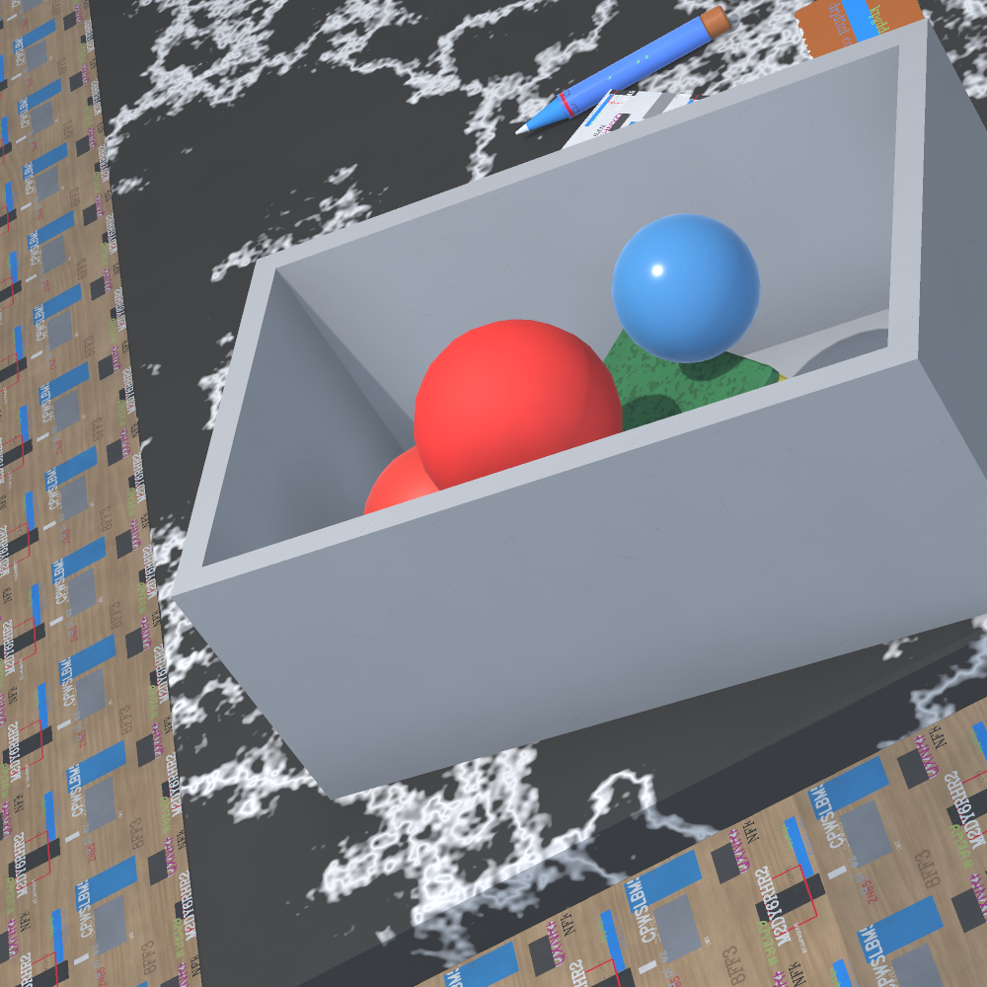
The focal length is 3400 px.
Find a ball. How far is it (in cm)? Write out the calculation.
Location: (686, 288)
Edge pixels: (674, 361), (698, 215)
Size in pixels = sqrt((698 - 674)**2 + (361 - 215)**2) = 148 px
Physical size ~ 5.6 cm
Distance from the camera = focal length * physical size / size in pixels = 3400 * 5.6 / 148 = 128.6 cm
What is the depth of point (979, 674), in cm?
122.9
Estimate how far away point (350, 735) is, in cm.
130.5
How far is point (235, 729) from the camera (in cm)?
139.5
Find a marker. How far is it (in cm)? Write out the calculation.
Location: (633, 67)
Edge pixels: (517, 133), (726, 16)
Size in pixels = sqrt((726 - 517)**2 + (133 - 16)**2) = 240 px
Physical size ~ 11.3 cm
Distance from the camera = focal length * physical size / size in pixels = 3400 * 11.3 / 240 = 160.1 cm
